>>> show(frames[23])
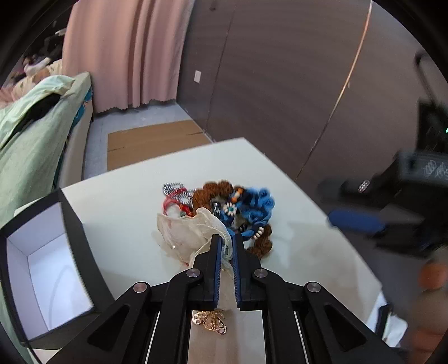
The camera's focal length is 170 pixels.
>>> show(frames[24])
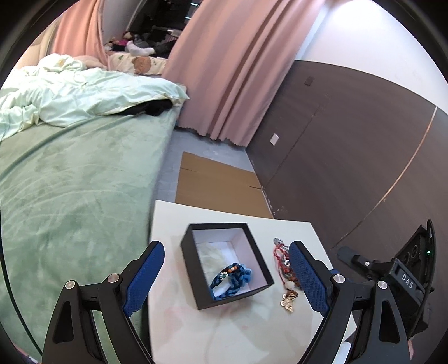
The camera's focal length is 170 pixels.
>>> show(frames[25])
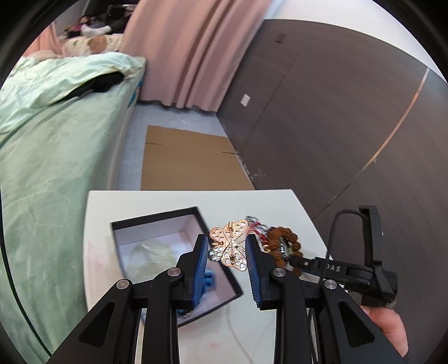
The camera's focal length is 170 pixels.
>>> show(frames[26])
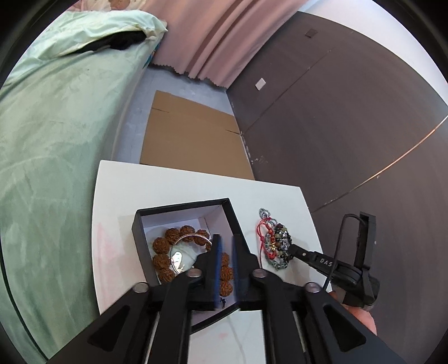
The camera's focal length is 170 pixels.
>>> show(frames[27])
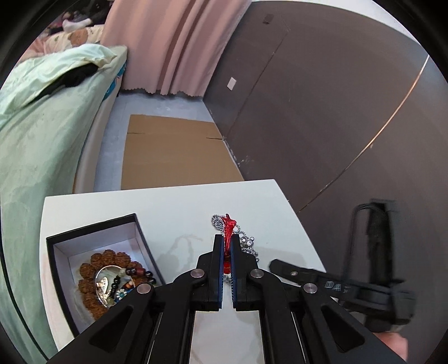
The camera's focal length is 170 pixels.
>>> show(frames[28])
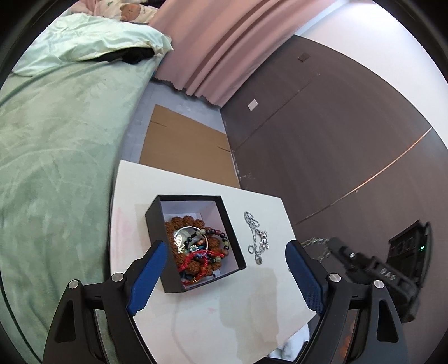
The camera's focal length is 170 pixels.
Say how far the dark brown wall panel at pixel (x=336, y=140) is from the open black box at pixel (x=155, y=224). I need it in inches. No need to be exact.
34 inches
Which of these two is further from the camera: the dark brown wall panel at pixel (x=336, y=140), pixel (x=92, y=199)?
The dark brown wall panel at pixel (x=336, y=140)
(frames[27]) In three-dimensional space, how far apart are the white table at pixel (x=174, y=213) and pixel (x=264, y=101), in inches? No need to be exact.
34 inches
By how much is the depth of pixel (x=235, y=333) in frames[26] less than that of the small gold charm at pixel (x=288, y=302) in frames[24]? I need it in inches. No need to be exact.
3 inches
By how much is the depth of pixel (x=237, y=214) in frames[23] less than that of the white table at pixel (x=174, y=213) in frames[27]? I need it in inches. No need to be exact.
2 inches
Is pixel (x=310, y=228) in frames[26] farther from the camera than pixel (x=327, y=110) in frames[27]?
No
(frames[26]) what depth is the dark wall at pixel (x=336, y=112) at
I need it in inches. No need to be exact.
25 inches
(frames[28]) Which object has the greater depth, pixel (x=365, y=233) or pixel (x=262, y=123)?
Pixel (x=262, y=123)
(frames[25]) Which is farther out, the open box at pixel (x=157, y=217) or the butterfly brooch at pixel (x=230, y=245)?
The open box
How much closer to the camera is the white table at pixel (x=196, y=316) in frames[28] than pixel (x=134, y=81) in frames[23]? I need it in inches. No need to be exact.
33 inches
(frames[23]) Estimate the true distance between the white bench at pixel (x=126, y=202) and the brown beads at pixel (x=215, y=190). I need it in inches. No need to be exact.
4 inches
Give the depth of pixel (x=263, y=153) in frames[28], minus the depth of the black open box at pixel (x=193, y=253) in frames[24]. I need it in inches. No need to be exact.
34 inches
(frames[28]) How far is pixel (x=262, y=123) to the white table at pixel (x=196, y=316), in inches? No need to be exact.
48 inches
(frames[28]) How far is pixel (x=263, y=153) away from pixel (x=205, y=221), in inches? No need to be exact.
36 inches
